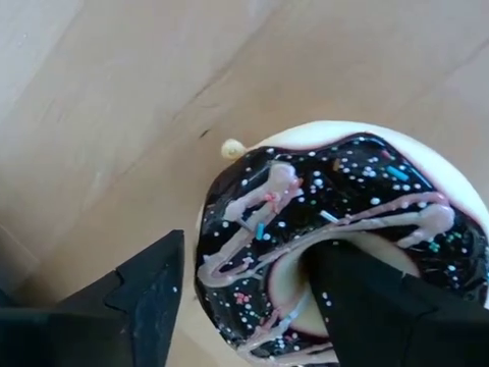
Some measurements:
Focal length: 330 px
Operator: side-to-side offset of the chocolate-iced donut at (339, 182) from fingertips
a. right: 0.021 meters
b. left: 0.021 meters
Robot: a
